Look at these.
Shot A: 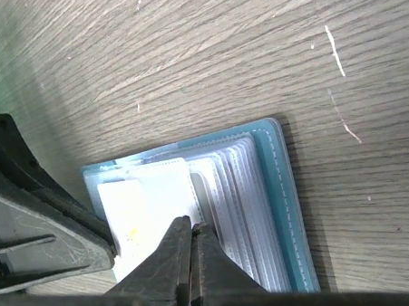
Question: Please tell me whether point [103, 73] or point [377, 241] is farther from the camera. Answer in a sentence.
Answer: Seen from the camera, of point [103, 73] and point [377, 241] the further one is point [103, 73].

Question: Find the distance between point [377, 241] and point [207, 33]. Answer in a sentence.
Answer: The Euclidean distance from point [377, 241] to point [207, 33] measures 0.100m.

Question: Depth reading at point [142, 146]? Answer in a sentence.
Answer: In this image, the depth of point [142, 146] is roughly 0.206m.

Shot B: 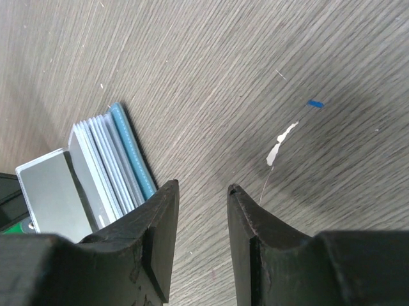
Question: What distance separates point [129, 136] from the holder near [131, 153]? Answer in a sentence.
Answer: The real-world distance between point [129, 136] and the holder near [131, 153] is approximately 0.014m.

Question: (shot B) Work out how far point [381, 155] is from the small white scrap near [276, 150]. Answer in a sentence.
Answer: A straight line from point [381, 155] to the small white scrap near [276, 150] would be 0.049m long.

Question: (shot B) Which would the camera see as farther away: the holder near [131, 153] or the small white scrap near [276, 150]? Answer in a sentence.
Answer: Comparing the holder near [131, 153] with the small white scrap near [276, 150], the object at greater depth is the holder.

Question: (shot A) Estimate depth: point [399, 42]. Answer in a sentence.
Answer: From the lens, point [399, 42] is about 0.113m away.

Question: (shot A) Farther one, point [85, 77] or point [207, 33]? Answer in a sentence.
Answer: In terms of distance to the camera, between point [85, 77] and point [207, 33] the larger belongs to point [85, 77].

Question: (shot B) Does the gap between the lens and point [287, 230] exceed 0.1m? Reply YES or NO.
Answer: NO

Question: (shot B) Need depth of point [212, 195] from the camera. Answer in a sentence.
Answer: Point [212, 195] appears at a camera distance of 0.184m.

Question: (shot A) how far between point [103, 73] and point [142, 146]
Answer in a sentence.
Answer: The segment joining point [103, 73] and point [142, 146] has a length of 0.046m.

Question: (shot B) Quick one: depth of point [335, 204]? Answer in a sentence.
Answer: The range from the camera to point [335, 204] is 0.136m.

